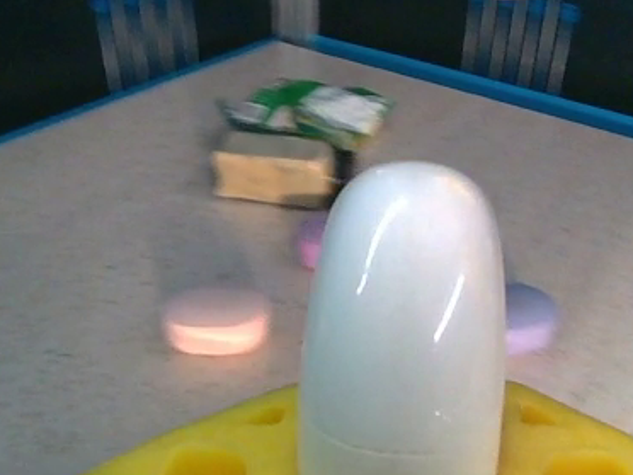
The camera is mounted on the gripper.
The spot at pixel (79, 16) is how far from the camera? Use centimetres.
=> I'd say 65.8 centimetres.
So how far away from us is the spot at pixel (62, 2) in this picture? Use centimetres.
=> Looks like 64.0 centimetres.
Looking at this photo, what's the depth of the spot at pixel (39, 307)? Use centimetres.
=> It's 42.3 centimetres away.
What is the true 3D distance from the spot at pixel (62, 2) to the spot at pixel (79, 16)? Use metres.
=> Straight line: 0.021 metres.
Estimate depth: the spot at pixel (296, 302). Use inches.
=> Close to 16.7 inches.
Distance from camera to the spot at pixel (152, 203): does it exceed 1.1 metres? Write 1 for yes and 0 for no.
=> 0
